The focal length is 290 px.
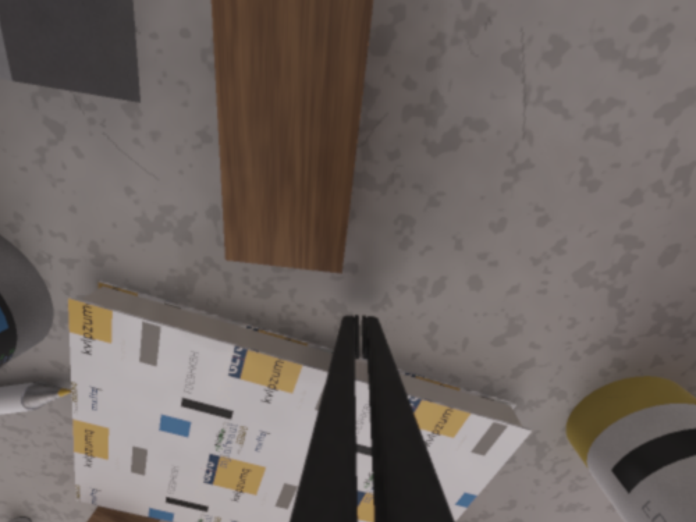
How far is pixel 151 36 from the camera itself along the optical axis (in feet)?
0.293

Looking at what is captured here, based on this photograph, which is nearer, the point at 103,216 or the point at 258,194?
the point at 258,194

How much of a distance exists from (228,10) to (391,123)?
0.052 meters

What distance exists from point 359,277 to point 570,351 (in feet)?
0.322

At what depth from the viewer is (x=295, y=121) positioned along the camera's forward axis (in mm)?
73

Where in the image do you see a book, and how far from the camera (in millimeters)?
(238, 416), 129 millimeters

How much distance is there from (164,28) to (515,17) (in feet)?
0.338

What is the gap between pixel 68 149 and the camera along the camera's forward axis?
103mm

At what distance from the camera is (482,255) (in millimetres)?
112

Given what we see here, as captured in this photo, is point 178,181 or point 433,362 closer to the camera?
point 178,181

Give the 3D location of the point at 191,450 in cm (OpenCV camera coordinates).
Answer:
(-7.4, 8.9, 13.9)

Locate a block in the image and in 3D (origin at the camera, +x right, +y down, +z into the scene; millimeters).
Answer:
(288,123), at (-15, -35, 74)

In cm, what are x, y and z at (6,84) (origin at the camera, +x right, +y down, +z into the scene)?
(-11.0, -5.7, 9.6)

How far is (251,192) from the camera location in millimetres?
81

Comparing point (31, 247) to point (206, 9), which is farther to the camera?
point (31, 247)

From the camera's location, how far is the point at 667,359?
0.418 ft

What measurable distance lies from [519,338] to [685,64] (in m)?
0.103

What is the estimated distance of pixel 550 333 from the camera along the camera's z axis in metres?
0.124

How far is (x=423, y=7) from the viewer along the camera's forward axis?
84 mm
